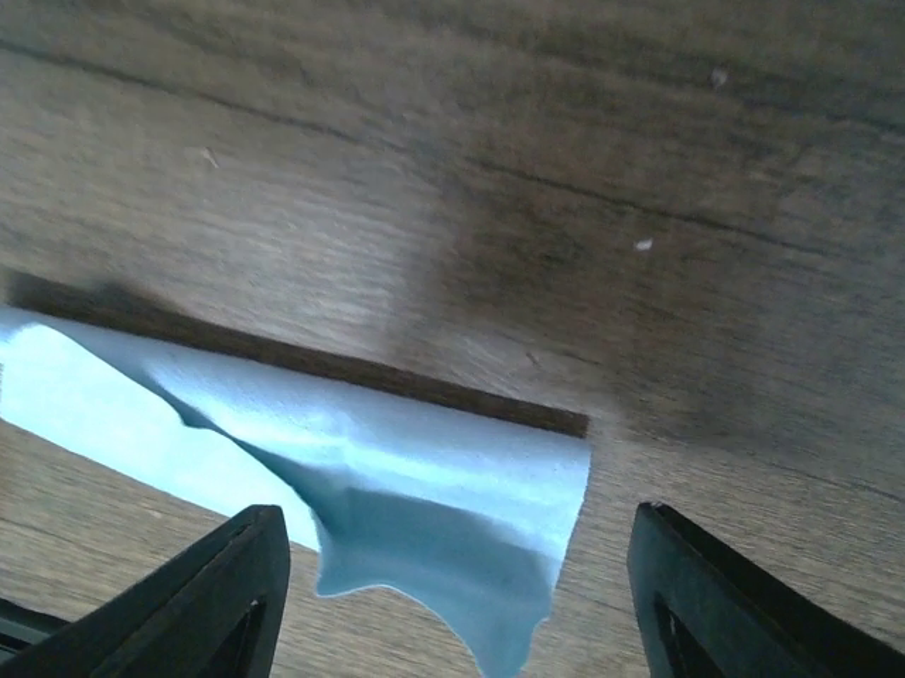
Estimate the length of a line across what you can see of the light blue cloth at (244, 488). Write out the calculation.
True size: about 12.3 cm
Opposite edges: (57, 444), (560, 564)
Apparent size = sqrt((560 - 57)^2 + (564 - 444)^2) = 517 px
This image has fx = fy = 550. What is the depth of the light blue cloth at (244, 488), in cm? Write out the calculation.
Depth = focal length * true size / apparent size = 550 * 12.3 / 517 = 13.1 cm
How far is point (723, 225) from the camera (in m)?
0.093
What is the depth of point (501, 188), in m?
0.098
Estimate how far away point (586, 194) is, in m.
0.096
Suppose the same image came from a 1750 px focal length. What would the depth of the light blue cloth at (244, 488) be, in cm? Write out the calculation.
Depth = focal length * true size / apparent size = 1750 * 12.3 / 517 = 41.6 cm
